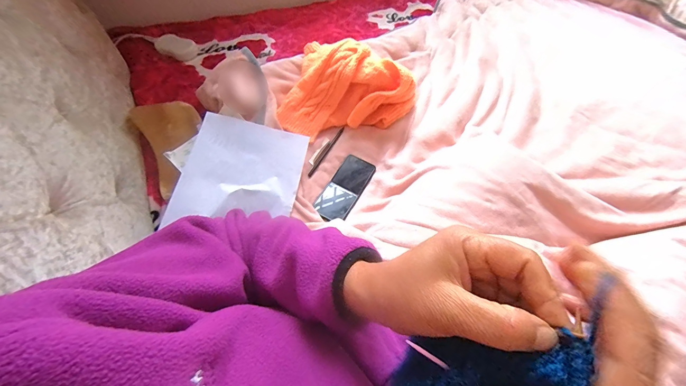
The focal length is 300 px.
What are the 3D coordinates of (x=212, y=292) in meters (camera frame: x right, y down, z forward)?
(-0.102, 0.078, 0.235)

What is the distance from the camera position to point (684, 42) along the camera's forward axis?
92.7 cm

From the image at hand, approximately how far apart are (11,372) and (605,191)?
848 millimetres

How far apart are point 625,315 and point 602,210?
23.33 inches

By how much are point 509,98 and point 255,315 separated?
794 millimetres

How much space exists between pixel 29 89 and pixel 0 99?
0.045m

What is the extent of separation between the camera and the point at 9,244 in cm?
28.8

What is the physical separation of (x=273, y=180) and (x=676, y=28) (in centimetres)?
131.8

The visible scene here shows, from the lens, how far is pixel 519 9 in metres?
0.988

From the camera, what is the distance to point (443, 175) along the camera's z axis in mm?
543

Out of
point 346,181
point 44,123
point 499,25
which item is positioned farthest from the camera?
point 499,25

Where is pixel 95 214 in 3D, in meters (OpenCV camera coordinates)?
(-0.356, 0.032, 0.431)

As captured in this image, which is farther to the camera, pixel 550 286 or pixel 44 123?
pixel 44 123

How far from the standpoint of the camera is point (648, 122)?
2.460ft

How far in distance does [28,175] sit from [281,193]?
0.340 meters

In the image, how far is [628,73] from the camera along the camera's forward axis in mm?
849

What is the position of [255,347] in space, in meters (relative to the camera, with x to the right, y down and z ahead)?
(-0.063, 0.111, 0.217)

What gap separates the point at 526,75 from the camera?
31.68 inches

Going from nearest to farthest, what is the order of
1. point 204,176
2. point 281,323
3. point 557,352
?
point 557,352 → point 281,323 → point 204,176

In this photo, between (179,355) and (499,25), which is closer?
(179,355)

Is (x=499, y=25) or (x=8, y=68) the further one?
(x=499, y=25)

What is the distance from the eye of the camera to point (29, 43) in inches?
17.08

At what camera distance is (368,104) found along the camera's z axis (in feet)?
2.186
